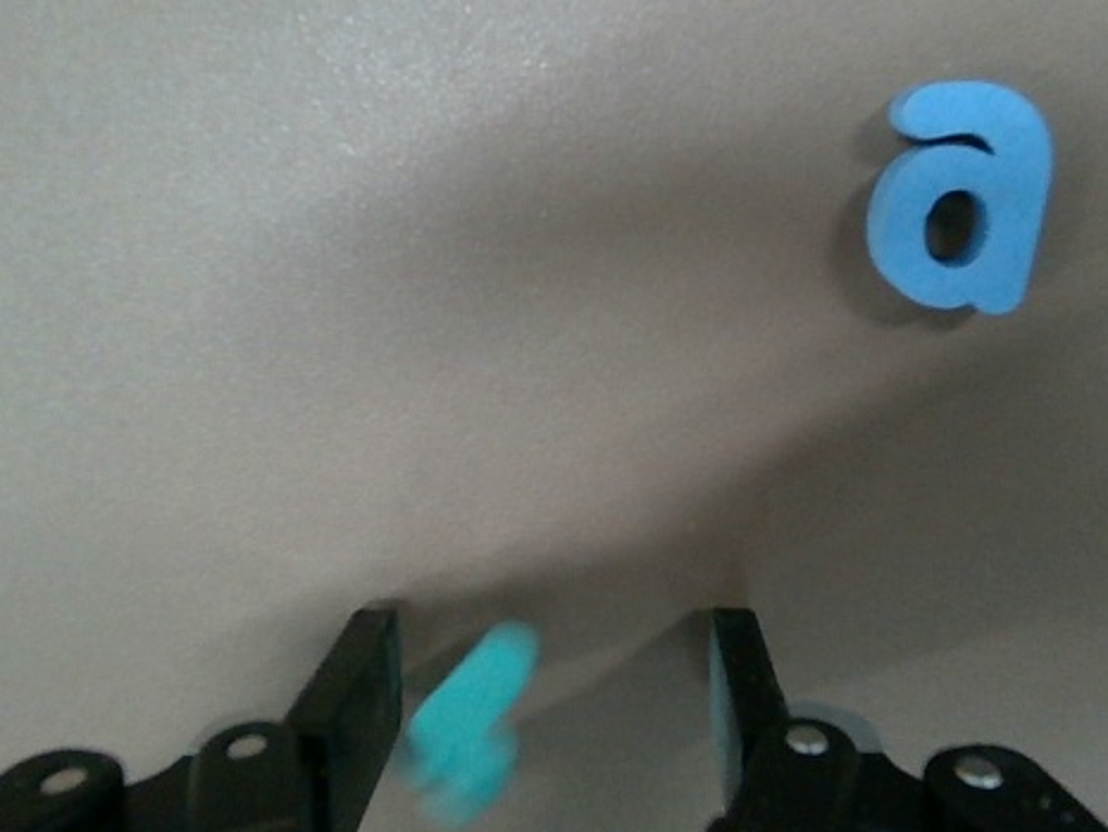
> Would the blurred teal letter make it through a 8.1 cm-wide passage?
yes
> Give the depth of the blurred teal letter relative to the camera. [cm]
14.4 cm
